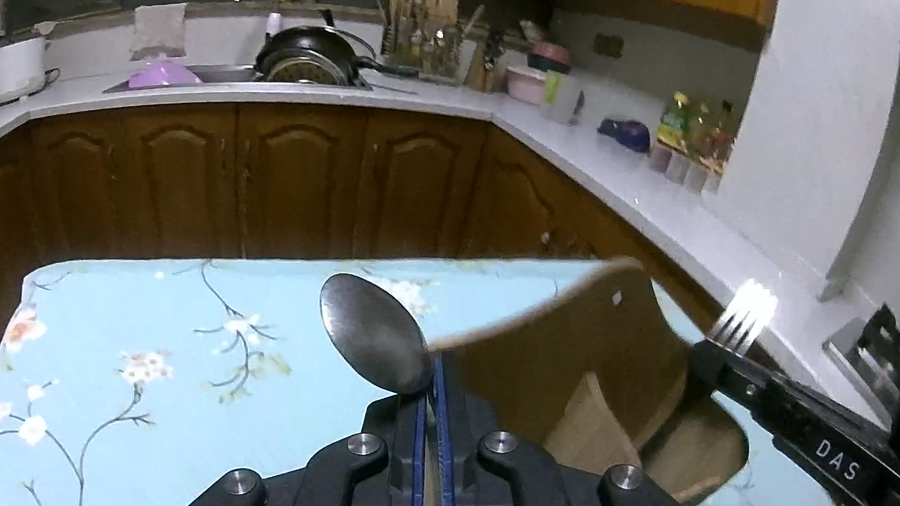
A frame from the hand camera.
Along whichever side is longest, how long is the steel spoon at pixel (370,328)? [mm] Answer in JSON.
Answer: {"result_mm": 37}
